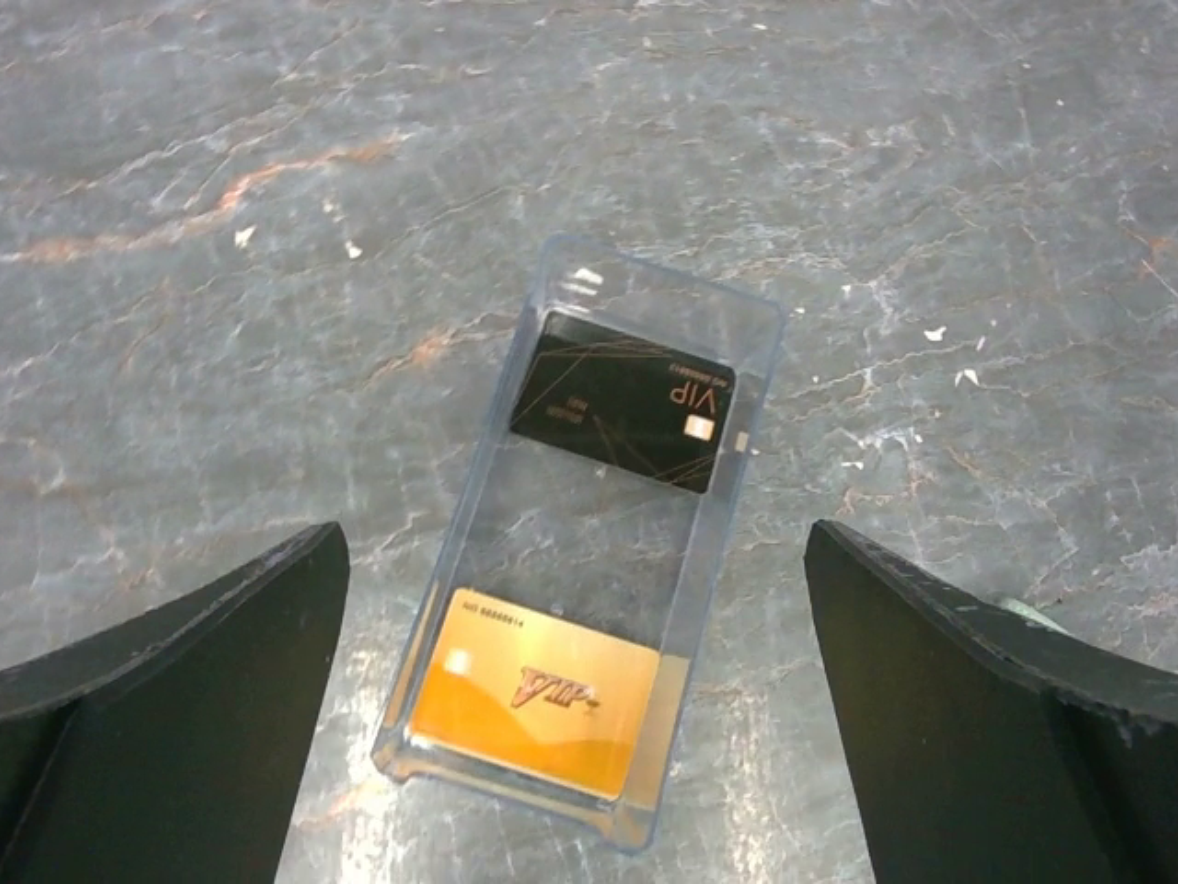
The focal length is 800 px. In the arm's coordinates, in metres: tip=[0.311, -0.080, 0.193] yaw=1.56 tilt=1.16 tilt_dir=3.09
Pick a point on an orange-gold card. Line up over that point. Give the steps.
Orange-gold card: at (532, 695)
Going straight down, the gripper lands at: (538, 613)
Offset right in the picture ~ -0.002 m
Offset up in the picture ~ -0.031 m
Picture right, in the arm's axes = (cos(yaw), sin(yaw)) = (cos(1.56), sin(1.56)) = (0.011, 1.000)
Picture up, in the arm's axes = (-sin(yaw), cos(yaw)) = (-1.000, 0.011)
Move = offset right * picture right + offset up * picture up = -0.002 * (0.011, 1.000) + (-0.031) * (-1.000, 0.011) = (0.031, -0.002) m
Goal = tip + move = (0.311, -0.080) + (0.031, -0.002) = (0.342, -0.082) m
Length of the move = sqrt(0.031**2 + (-0.002)**2) = 0.031 m
Already lined up (within 0.02 m)? 0.031 >= 0.02, so no
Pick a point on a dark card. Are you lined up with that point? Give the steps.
Dark card: at (624, 400)
Going straight down, the gripper lands at: (538, 613)
Offset right in the picture ~ 0.034 m
Offset up in the picture ~ 0.087 m
Picture right, in the arm's axes = (cos(yaw), sin(yaw)) = (cos(1.56), sin(1.56)) = (0.011, 1.000)
Picture up, in the arm's axes = (-sin(yaw), cos(yaw)) = (-1.000, 0.011)
Move = offset right * picture right + offset up * picture up = 0.034 * (0.011, 1.000) + 0.087 * (-1.000, 0.011) = (-0.087, 0.035) m
Goal = tip + move = (0.311, -0.080) + (-0.087, 0.035) = (0.224, -0.045) m
Length of the move = sqrt((-0.087)**2 + 0.035**2) = 0.094 m
Lined up (within 0.02 m)? 0.094 >= 0.02, so no
